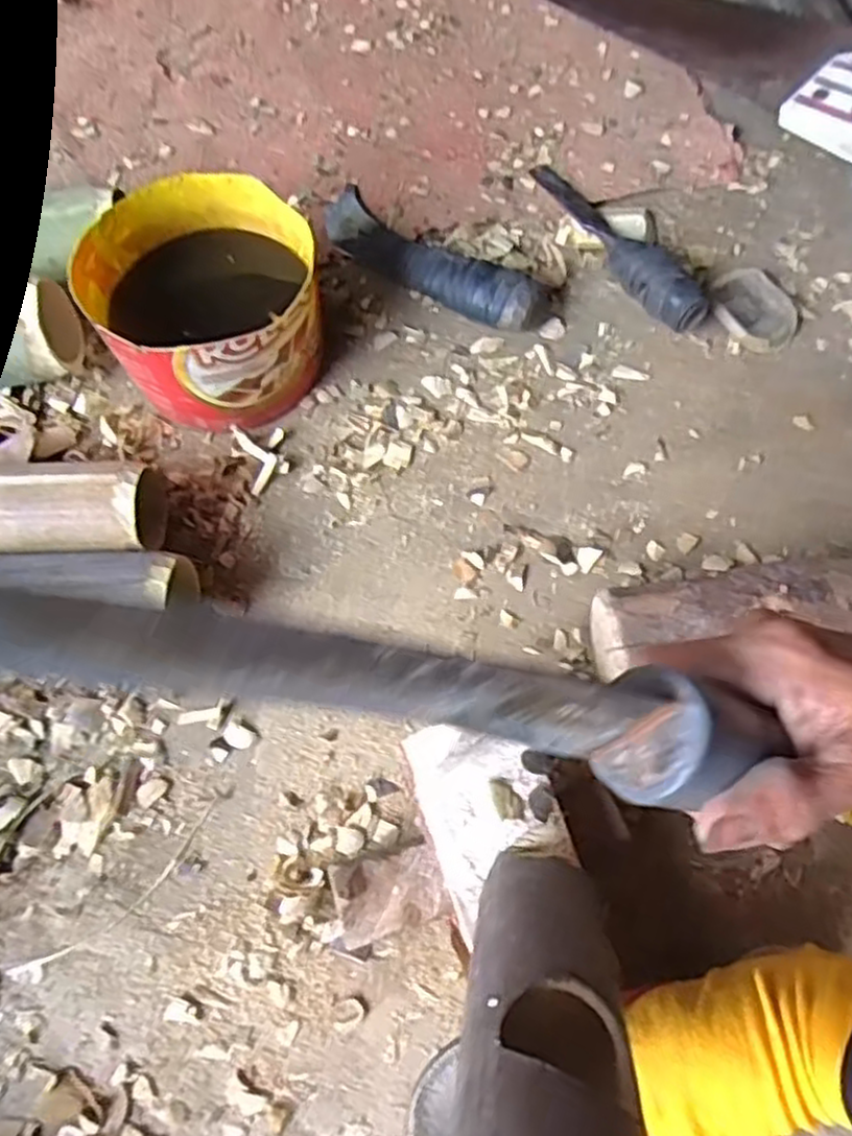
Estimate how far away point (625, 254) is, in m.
0.589
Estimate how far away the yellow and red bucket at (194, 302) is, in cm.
55.5
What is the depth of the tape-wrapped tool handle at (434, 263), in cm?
60.8
